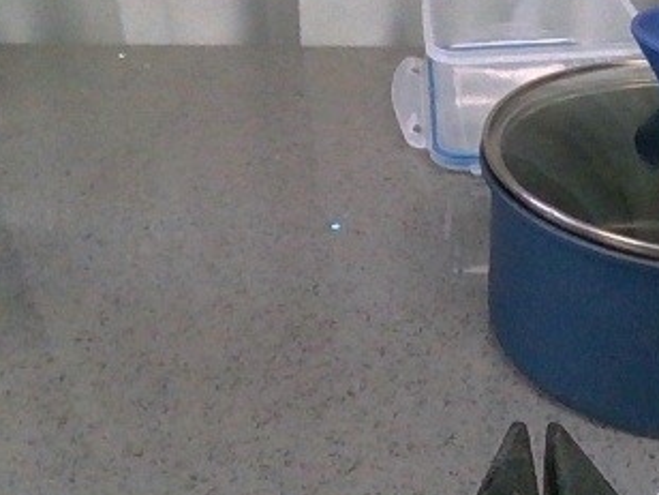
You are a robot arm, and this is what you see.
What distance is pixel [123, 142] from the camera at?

57.5 cm

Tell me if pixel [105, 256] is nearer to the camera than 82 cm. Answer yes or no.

Yes

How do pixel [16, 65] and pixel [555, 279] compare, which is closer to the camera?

Pixel [555, 279]

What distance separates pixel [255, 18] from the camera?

72.1 cm

